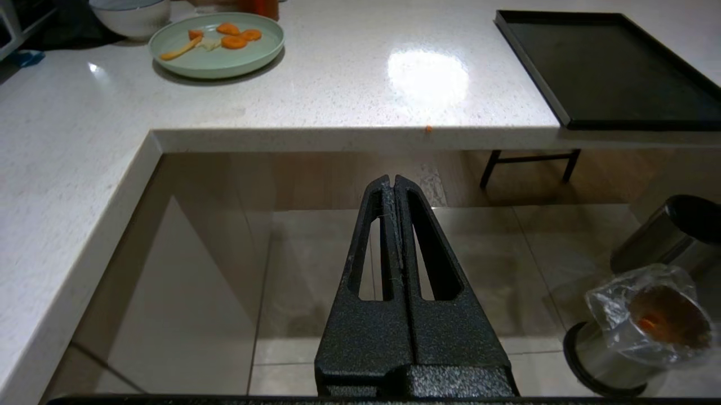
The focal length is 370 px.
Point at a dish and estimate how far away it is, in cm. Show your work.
Pixel: (221, 63)
Endpoints: (152, 56), (283, 35)
Apparent size = sqrt((283 - 152)^2 + (56 - 35)^2) = 133 px
Physical size ≈ 19.8 cm
Depth = focal length * physical size / apparent size = 370 * 19.8 / 133 = 55.1 cm
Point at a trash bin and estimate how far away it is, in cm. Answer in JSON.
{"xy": [634, 342], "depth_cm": 87.1}
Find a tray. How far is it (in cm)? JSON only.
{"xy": [617, 83], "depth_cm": 55.0}
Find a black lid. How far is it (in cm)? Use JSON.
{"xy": [694, 212], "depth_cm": 115.1}
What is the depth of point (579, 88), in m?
0.536
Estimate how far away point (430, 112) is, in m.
0.487
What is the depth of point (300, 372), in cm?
111.2
